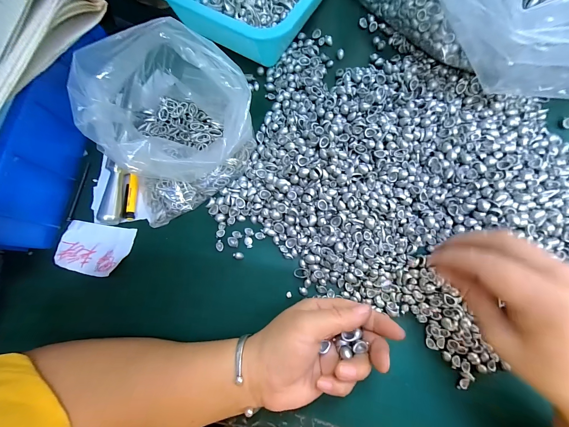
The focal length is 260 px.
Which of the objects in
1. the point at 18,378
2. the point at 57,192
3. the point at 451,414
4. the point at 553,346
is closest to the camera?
the point at 553,346

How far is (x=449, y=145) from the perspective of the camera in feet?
0.917

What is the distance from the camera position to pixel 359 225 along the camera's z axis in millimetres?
269

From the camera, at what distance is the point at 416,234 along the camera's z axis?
26.9cm

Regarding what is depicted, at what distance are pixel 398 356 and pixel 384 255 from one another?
0.317 feet

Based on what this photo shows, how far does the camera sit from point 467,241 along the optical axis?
184 mm

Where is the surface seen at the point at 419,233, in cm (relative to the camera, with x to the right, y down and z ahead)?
(13.9, 2.0, 26.8)

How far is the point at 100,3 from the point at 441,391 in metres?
0.476

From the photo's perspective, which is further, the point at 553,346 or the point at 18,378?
the point at 18,378

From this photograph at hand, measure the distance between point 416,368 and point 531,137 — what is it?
10.77 inches

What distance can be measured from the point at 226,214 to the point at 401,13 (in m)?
0.316

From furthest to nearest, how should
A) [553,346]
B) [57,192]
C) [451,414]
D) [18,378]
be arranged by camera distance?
[57,192]
[451,414]
[18,378]
[553,346]

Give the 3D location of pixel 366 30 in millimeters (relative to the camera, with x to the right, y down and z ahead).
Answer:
(109, -244, 344)

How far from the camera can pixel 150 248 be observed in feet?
0.919

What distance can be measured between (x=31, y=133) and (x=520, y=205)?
481mm

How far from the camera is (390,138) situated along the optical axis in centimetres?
28.5

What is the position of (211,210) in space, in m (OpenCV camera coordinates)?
(-0.080, -0.003, 0.283)

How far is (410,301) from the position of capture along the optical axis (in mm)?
255

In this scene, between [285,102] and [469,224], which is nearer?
[469,224]

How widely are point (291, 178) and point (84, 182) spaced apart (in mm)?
238

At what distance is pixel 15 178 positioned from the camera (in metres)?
0.233

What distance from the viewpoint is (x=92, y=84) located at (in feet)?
0.777
